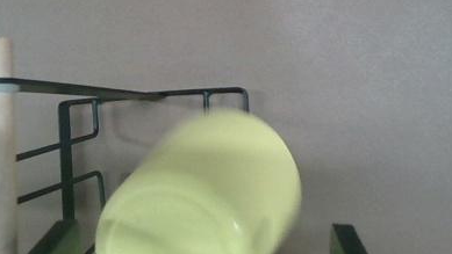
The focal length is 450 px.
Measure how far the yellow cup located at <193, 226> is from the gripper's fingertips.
4.1 cm

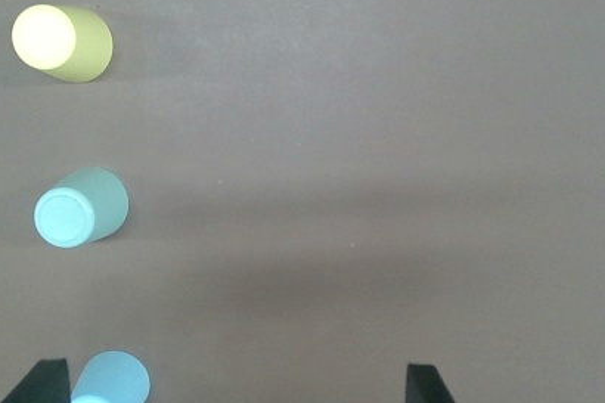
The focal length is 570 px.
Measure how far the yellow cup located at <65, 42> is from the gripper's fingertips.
42.1 cm

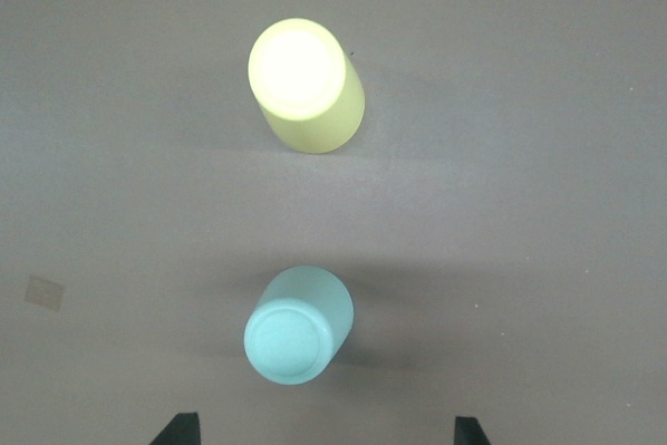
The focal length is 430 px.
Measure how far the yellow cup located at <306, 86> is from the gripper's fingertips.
18.6 cm

